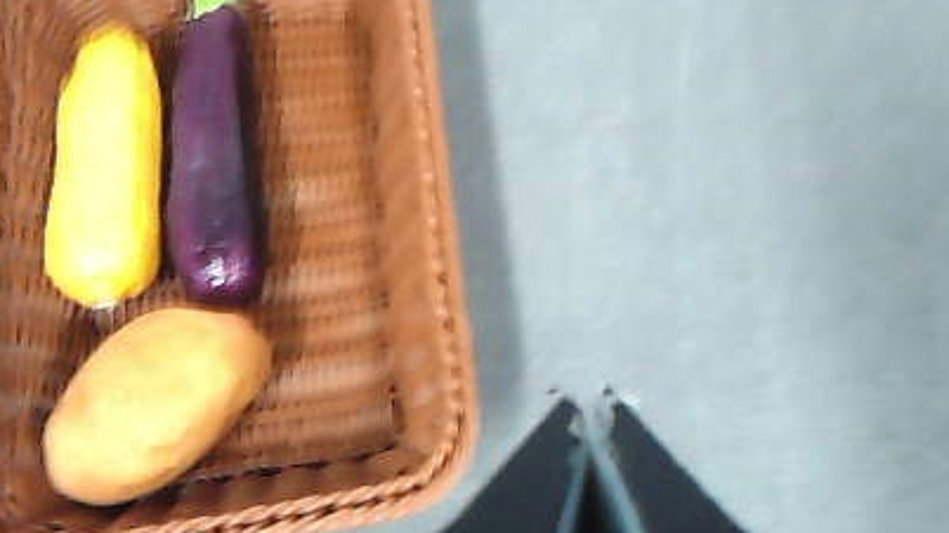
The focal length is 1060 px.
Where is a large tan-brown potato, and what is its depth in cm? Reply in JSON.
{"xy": [156, 399], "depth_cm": 40.2}
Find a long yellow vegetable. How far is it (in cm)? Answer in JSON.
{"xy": [105, 163], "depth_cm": 45.4}
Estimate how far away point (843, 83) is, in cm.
56.0
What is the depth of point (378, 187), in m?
0.508
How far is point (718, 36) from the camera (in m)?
0.565
